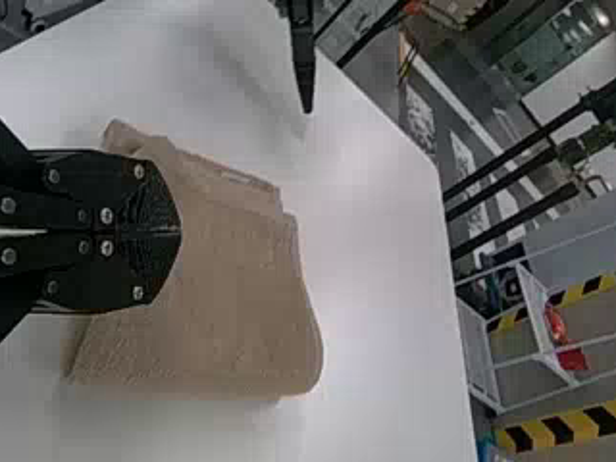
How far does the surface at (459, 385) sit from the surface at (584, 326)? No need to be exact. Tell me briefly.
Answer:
approx 6 ft
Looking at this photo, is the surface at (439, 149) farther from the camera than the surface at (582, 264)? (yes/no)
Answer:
yes
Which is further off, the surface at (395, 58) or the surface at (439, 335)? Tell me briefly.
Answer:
The surface at (395, 58), it's more distant.
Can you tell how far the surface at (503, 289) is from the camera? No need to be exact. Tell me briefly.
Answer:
8 ft.
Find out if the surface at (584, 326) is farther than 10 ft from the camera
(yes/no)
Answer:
no
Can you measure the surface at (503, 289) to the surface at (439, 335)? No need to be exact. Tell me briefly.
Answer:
I'd say 7 ft.
